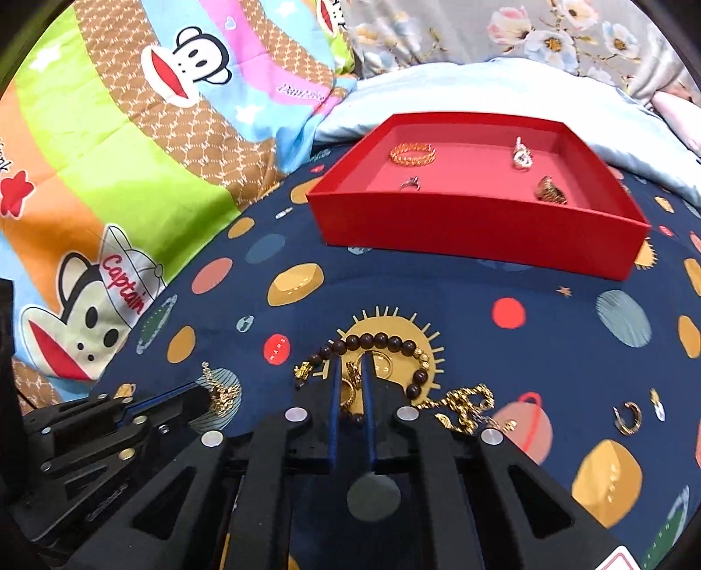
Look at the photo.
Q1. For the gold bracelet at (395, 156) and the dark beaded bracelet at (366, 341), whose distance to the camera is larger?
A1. Comparing the gold bracelet at (395, 156) with the dark beaded bracelet at (366, 341), the object at greater depth is the gold bracelet.

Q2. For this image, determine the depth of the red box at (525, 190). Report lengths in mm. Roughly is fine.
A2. As far as I can tell, the red box at (525, 190) is 209 millimetres from the camera.

